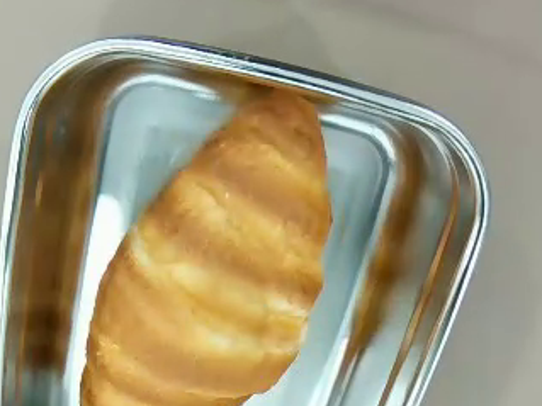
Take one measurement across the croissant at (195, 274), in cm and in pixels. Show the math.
True size ≈ 6.3 cm
Edges: (117, 248), (310, 314)
Size in the image = √((310 − 117)² + (314 − 248)²) = 204 px
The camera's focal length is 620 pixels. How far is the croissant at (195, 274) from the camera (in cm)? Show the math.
Distance from the camera = focal length × true size / size in the image = 620 × 6.3 / 204 = 19.1 cm
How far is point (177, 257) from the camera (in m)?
0.177
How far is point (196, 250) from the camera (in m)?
0.177
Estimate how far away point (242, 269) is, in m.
0.177
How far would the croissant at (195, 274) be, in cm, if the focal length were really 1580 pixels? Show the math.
Distance from the camera = focal length × true size / size in the image = 1580 × 6.3 / 204 = 48.8 cm
